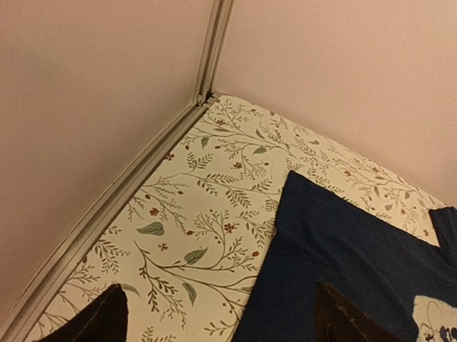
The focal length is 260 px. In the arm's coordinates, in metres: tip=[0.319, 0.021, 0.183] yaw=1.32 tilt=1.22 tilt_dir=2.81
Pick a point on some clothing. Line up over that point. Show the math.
Clothing: pixel (328, 240)
Going straight down, the gripper lands at: (180, 341)
Error right in the picture ≈ 0.197 m
Error up in the picture ≈ 0.134 m
Picture right, in the arm's axes = (cos(yaw), sin(yaw)) = (cos(1.32), sin(1.32)) = (0.248, 0.969)
Picture up, in the arm's axes = (-sin(yaw), cos(yaw)) = (-0.969, 0.248)
Move = error right × picture right + error up × picture up = 0.197 × (0.248, 0.969) + 0.134 × (-0.969, 0.248) = (-0.081, 0.224) m
Goal = tip + move = (0.319, 0.021) + (-0.081, 0.224) = (0.238, 0.245) m
Distance to move = √((-0.081)² + 0.224²) = 0.238 m
Lined up already (within 0.02 m)? 0.238 ≥ 0.02, so no
